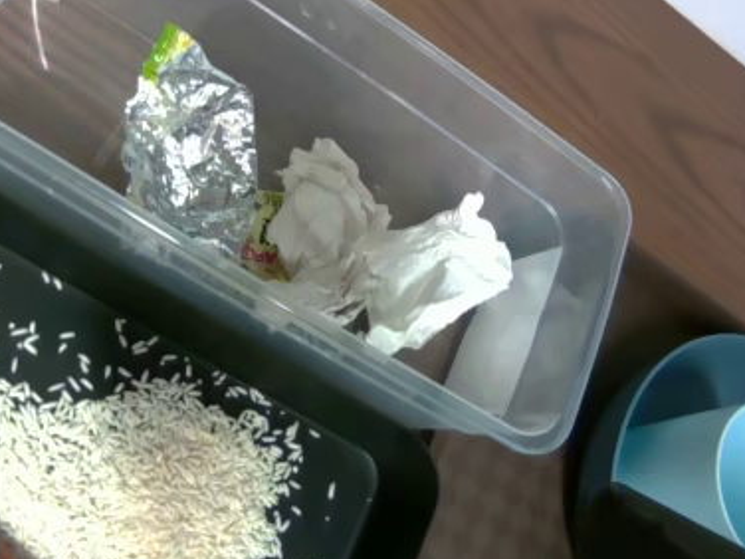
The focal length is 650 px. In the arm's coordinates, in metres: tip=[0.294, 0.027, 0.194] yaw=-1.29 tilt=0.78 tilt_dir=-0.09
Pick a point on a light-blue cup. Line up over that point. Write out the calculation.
Light-blue cup: at (710, 480)
Going straight down, the gripper lands at: (122, 482)
Offset right in the image ≈ 0.238 m
Offset up in the image ≈ 0.003 m
Image right, in the arm's axes = (cos(yaw), sin(yaw)) = (cos(-1.29), sin(-1.29)) = (0.277, -0.961)
Image up, in the arm's axes = (-sin(yaw), cos(yaw)) = (0.961, 0.277)
Move = offset right · image right + offset up · image up = 0.238 · (0.277, -0.961) + 0.003 · (0.961, 0.277) = (0.069, -0.228) m
New position = tip + move = (0.294, 0.027) + (0.069, -0.228) = (0.363, -0.201) m
Length of the move = √(0.069² + (-0.228)²) = 0.238 m
Lined up already (within 0.02 m)? 0.238 ≥ 0.02, so no
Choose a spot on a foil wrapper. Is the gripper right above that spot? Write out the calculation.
Foil wrapper: at (191, 110)
Going straight down, the gripper lands at: (122, 482)
Offset right in the image ≈ 0.014 m
Offset up in the image ≈ 0.159 m
Image right, in the arm's axes = (cos(yaw), sin(yaw)) = (cos(-1.29), sin(-1.29)) = (0.277, -0.961)
Image up, in the arm's axes = (-sin(yaw), cos(yaw)) = (0.961, 0.277)
Move = offset right · image right + offset up · image up = 0.014 · (0.277, -0.961) + 0.159 · (0.961, 0.277) = (0.157, 0.031) m
New position = tip + move = (0.294, 0.027) + (0.157, 0.031) = (0.451, 0.058) m
Length of the move = √(0.157² + 0.031²) = 0.160 m
Lined up (within 0.02 m)? 0.160 ≥ 0.02, so no
